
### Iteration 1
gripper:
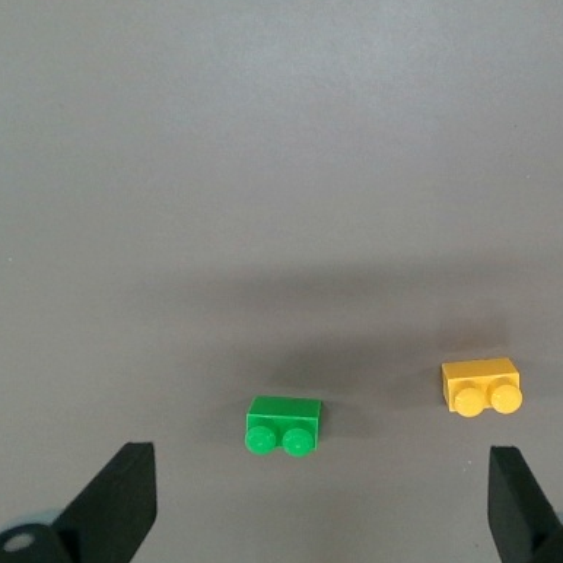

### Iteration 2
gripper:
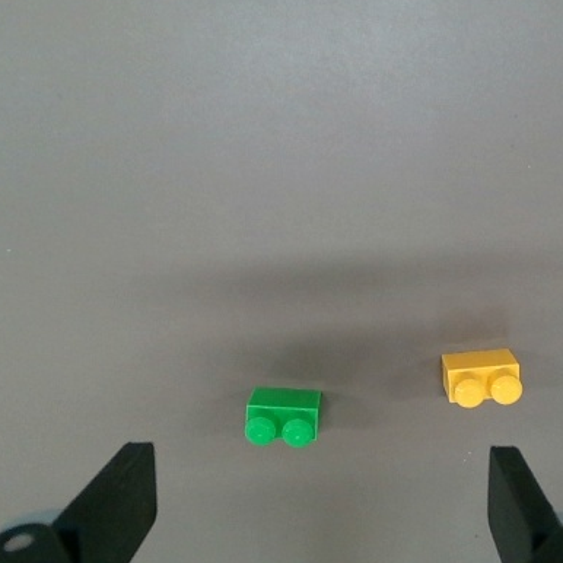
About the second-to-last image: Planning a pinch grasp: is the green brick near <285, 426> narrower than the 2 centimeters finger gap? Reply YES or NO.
NO
